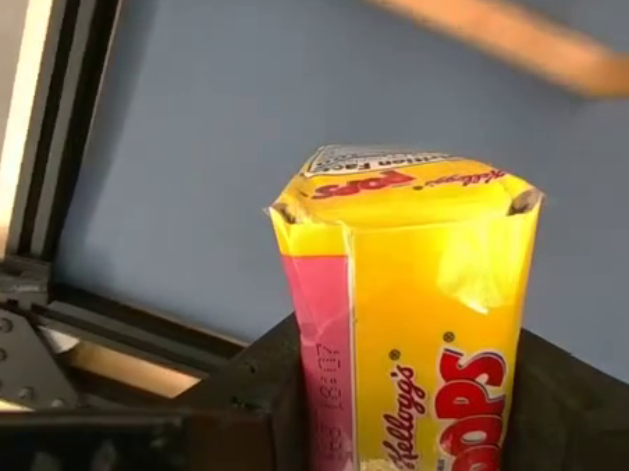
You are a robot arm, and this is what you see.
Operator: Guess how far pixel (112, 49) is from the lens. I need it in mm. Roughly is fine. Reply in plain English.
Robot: 248mm.
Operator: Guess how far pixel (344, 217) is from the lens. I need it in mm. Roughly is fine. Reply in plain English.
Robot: 66mm.
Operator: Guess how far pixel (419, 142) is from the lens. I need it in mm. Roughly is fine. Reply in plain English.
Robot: 247mm.
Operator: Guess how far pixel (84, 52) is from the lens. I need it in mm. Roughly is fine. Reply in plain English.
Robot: 242mm.
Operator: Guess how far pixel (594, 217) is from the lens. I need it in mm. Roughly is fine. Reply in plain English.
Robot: 250mm.
